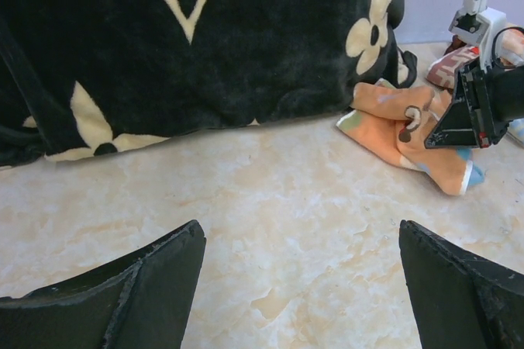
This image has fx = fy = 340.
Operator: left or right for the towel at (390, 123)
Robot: right
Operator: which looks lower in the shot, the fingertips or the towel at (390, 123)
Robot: the fingertips
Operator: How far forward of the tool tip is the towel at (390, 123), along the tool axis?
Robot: about 32.6 cm
